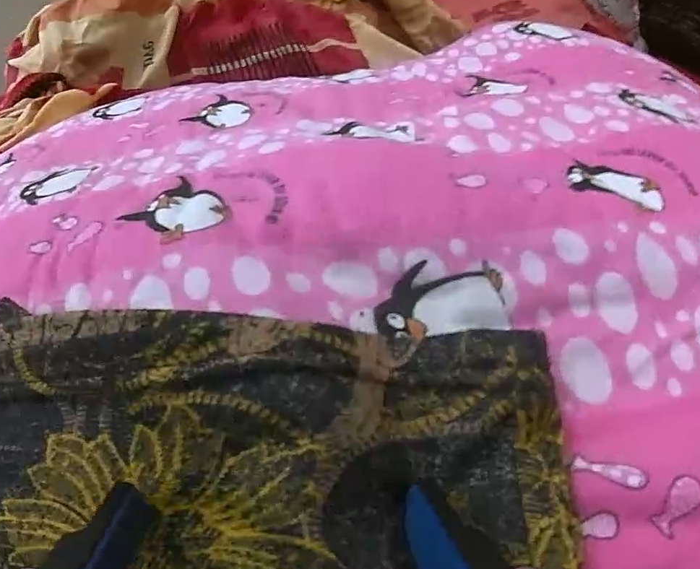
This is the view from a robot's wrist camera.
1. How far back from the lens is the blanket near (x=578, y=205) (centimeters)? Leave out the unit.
15.7
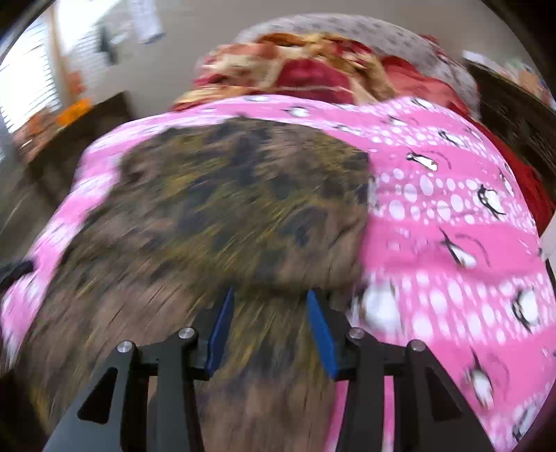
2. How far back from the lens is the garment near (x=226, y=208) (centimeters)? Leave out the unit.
22.6
